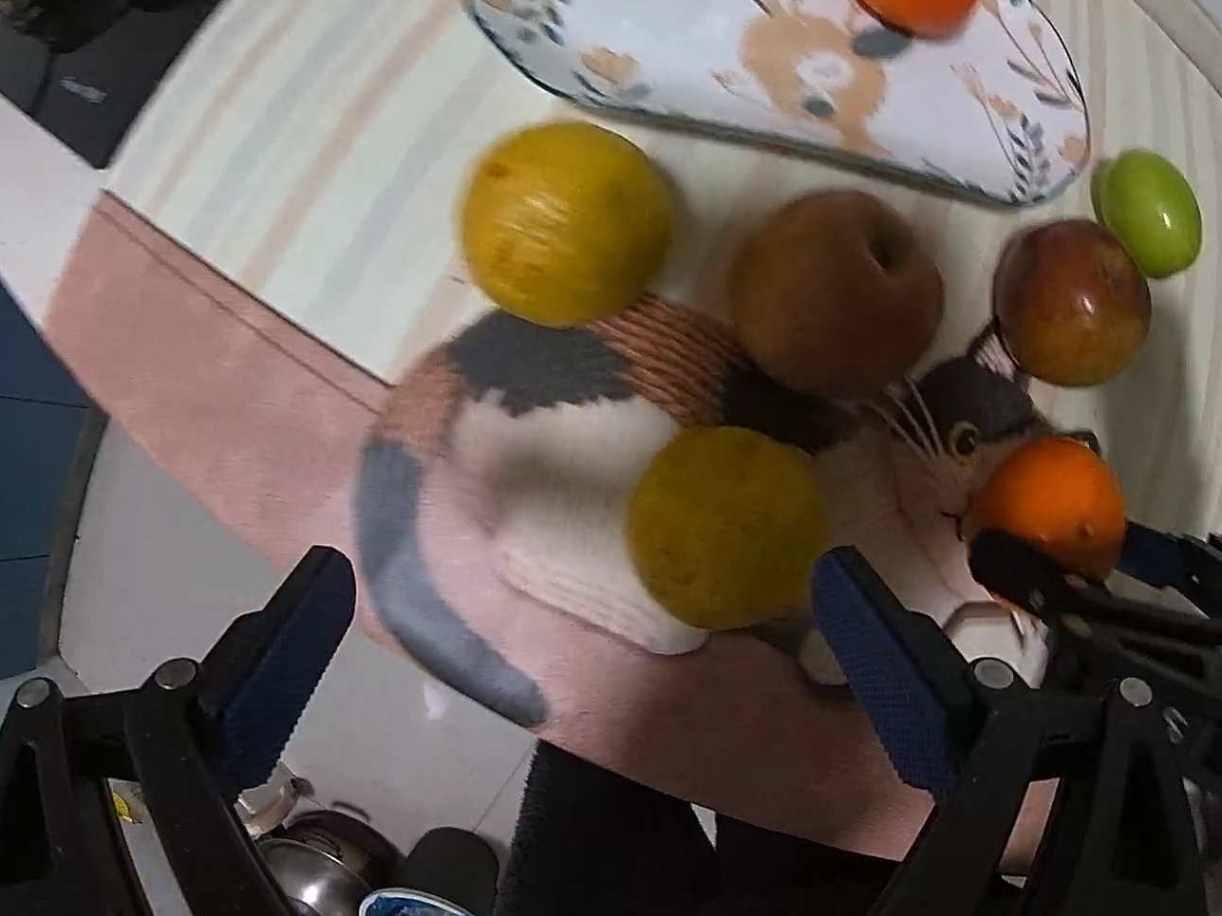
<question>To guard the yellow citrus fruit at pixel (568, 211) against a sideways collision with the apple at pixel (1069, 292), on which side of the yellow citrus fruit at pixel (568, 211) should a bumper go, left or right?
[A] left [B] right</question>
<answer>B</answer>
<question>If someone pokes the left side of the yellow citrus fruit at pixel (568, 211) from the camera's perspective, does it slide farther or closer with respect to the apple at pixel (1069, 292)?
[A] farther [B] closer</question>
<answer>B</answer>
